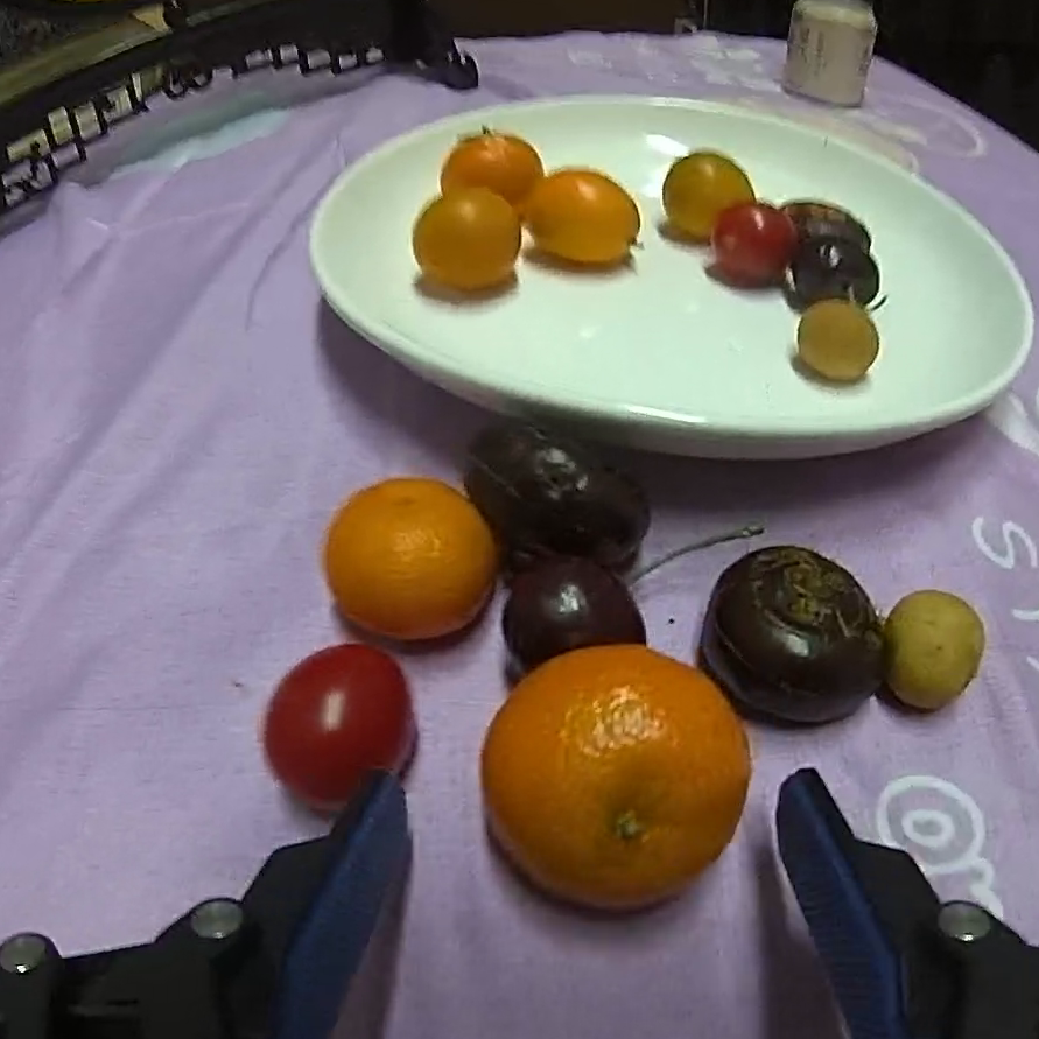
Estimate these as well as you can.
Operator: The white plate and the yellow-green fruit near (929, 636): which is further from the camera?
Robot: The white plate
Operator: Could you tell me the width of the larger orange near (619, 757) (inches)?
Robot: 1.7 inches
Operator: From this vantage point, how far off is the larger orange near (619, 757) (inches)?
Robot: 4.1 inches
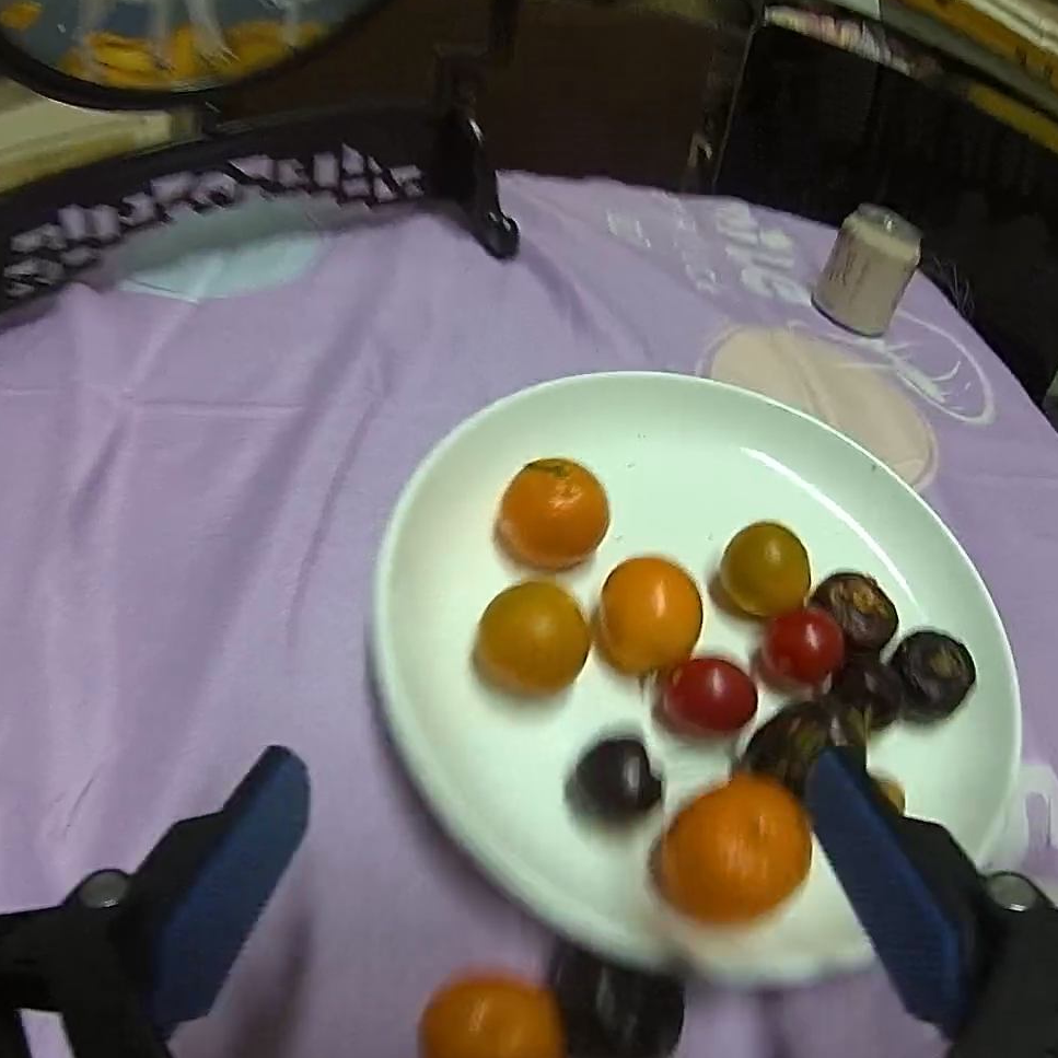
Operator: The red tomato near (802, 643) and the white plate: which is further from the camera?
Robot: The white plate
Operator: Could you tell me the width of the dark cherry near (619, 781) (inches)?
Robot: 1.0 inches
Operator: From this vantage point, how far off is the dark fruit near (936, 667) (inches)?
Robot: 9.2 inches
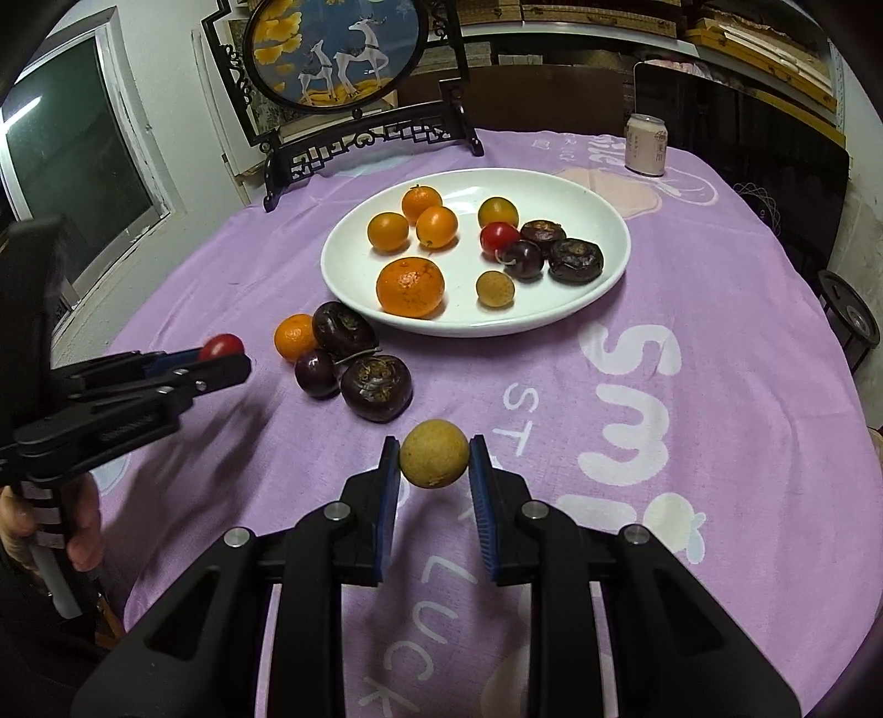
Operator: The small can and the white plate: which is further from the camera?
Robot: The small can
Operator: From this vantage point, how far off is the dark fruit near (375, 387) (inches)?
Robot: 7.2 inches
